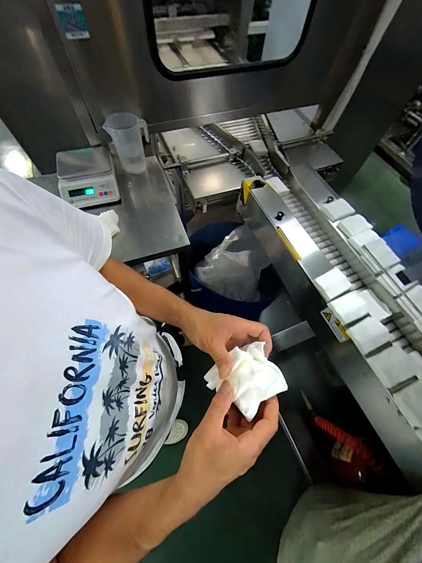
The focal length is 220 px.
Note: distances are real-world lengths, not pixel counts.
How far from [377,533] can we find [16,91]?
8.058ft

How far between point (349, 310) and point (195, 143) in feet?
3.360

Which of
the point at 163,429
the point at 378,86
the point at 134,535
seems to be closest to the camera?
the point at 134,535

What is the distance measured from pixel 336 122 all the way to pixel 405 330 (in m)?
0.942

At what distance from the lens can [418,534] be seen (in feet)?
1.613

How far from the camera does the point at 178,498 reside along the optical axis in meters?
0.258

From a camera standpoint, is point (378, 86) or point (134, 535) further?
point (378, 86)

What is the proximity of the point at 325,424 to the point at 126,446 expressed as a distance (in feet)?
4.291

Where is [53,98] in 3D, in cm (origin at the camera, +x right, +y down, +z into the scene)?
(-101.9, -118.2, 142.5)

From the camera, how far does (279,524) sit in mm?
1187

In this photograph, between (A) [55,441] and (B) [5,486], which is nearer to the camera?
(B) [5,486]

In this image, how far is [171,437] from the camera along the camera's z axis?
1.166 metres

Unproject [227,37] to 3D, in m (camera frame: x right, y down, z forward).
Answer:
(0.123, -1.779, 1.606)

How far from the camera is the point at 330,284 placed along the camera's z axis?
0.655m

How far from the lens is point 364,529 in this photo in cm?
57.1

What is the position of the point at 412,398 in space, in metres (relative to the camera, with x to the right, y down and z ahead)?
(0.485, 0.280, 0.528)

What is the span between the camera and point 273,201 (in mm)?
891

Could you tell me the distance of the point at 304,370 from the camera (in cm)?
134.4

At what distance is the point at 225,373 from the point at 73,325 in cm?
19.2

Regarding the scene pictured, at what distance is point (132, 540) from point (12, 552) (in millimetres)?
163

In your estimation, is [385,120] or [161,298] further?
[385,120]

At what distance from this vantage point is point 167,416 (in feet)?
1.287

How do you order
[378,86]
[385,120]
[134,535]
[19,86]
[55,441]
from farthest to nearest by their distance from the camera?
[19,86], [385,120], [378,86], [134,535], [55,441]
